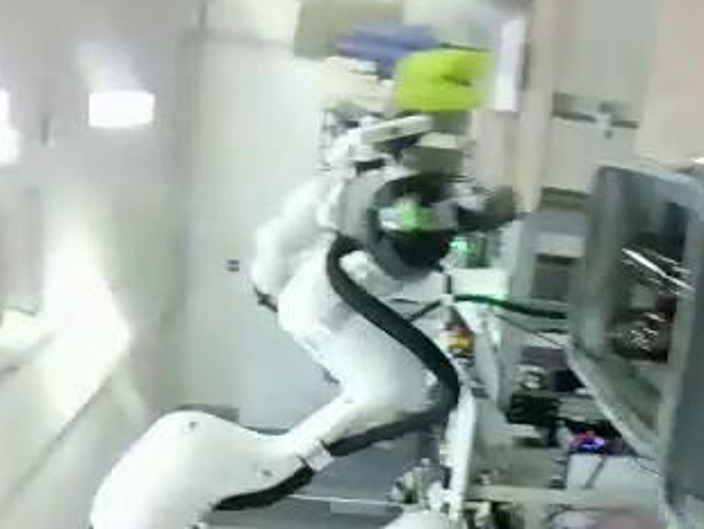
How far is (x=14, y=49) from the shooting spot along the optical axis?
9.374 ft

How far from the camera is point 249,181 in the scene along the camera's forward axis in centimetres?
537.4

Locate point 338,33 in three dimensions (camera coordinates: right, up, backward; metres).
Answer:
(-0.103, 1.555, -5.424)

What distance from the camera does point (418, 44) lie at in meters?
5.59

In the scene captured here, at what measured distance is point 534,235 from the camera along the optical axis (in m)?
2.22

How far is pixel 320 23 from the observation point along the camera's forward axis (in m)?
5.40

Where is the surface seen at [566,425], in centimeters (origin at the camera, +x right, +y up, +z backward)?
(61.6, -45.8, -229.4)

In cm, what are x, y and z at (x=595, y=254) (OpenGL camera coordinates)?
(25.6, 1.3, -84.8)

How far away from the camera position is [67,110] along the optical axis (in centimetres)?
333.2

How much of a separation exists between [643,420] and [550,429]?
170.1 centimetres

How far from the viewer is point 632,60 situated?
2.23 metres

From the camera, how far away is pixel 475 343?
2.46m

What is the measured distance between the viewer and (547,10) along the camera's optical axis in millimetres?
2178

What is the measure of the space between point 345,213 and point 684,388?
379 millimetres
